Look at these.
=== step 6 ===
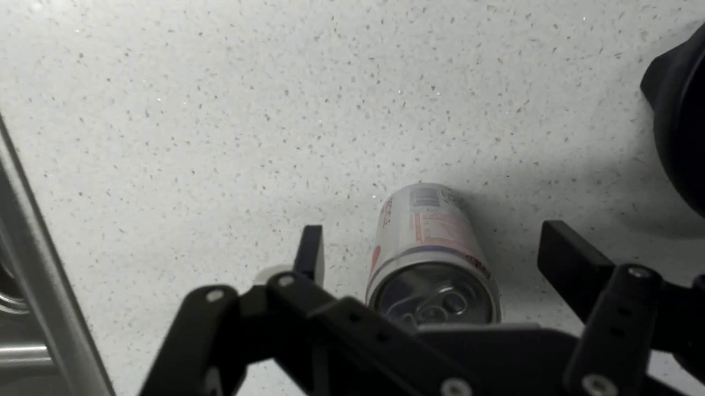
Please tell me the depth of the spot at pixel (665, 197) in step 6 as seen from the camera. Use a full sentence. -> From where the picture was taken, the spot at pixel (665, 197) in step 6 is about 241 mm away.
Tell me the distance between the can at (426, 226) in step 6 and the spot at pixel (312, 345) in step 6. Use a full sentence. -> distance from the can at (426, 226) in step 6 to the spot at pixel (312, 345) in step 6 is roughly 103 mm
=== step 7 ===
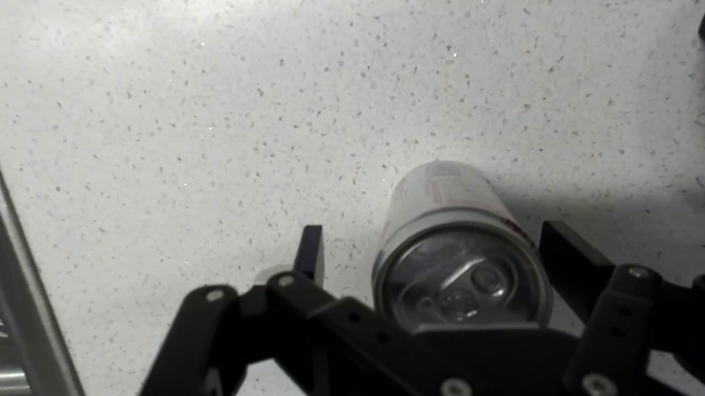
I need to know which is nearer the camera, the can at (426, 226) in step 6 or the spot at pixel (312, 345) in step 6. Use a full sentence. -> Between the can at (426, 226) in step 6 and the spot at pixel (312, 345) in step 6, the one more in the foreground is the spot at pixel (312, 345) in step 6.
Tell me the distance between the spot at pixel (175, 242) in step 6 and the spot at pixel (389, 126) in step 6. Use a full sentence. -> The spot at pixel (175, 242) in step 6 and the spot at pixel (389, 126) in step 6 are 173 mm apart.
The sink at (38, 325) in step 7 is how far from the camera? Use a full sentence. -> The sink at (38, 325) in step 7 sits 287 mm from the camera.
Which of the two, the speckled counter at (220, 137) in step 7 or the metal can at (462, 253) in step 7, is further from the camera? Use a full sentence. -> Depth comparison of the speckled counter at (220, 137) in step 7 and the metal can at (462, 253) in step 7: the farther is the speckled counter.
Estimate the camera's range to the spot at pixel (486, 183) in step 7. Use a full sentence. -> The camera sees the spot at pixel (486, 183) in step 7 at a depth of 193 mm.
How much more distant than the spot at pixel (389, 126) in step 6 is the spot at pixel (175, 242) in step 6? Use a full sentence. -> Compared with the spot at pixel (389, 126) in step 6, the spot at pixel (175, 242) in step 6 is farther from the lens by 43 mm.
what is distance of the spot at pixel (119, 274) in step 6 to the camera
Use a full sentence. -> Measured from the camera, the spot at pixel (119, 274) in step 6 is 304 mm away.
